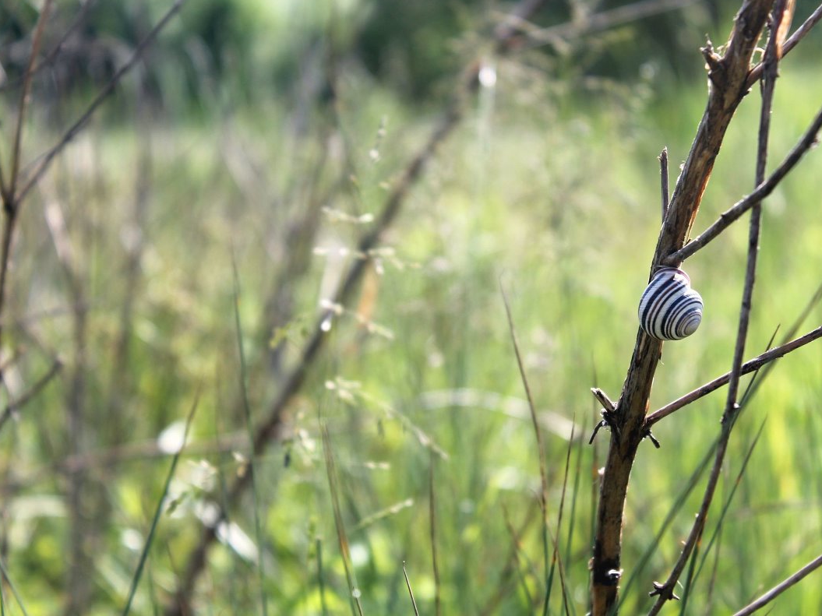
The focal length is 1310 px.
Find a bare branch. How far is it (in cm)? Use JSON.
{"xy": [664, 184], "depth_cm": 37.2}
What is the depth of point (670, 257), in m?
0.362
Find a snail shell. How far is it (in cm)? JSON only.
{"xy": [671, 306], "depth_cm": 36.2}
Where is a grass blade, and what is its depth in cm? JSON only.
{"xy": [158, 512], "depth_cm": 45.6}
